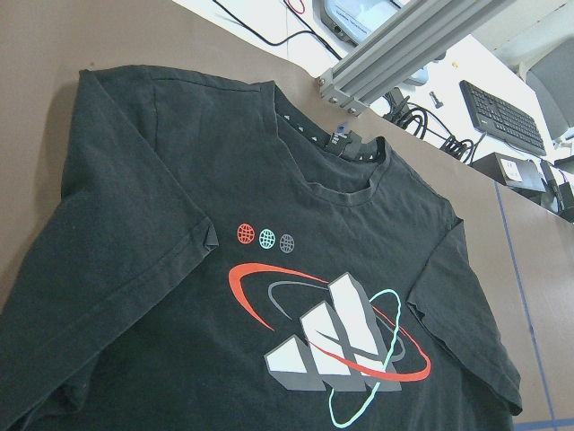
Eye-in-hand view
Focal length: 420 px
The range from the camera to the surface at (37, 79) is 12 inches.
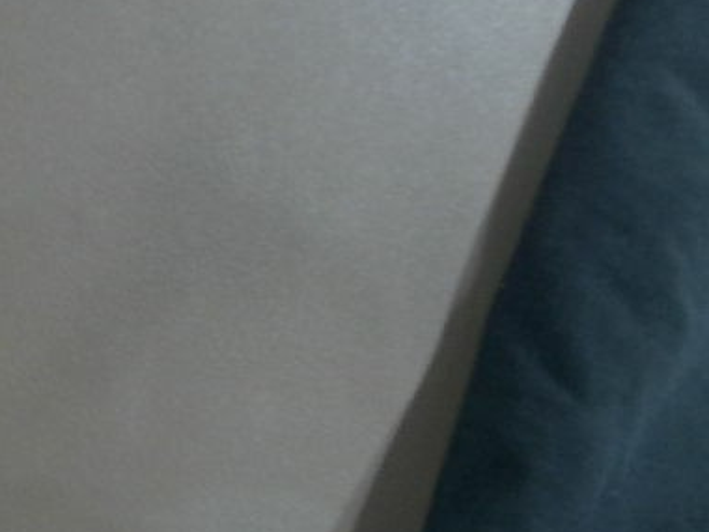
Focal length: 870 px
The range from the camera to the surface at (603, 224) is 7 inches.
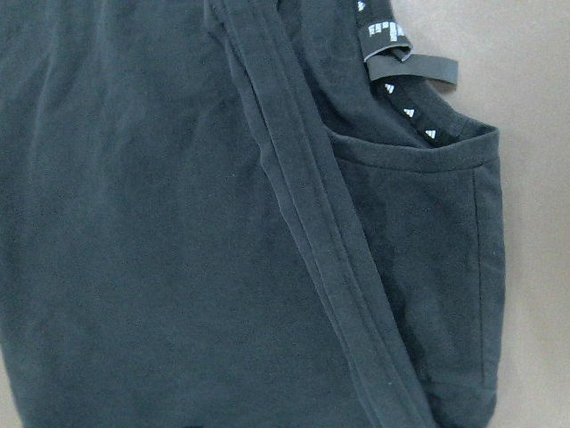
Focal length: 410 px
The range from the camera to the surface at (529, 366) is 9 inches.
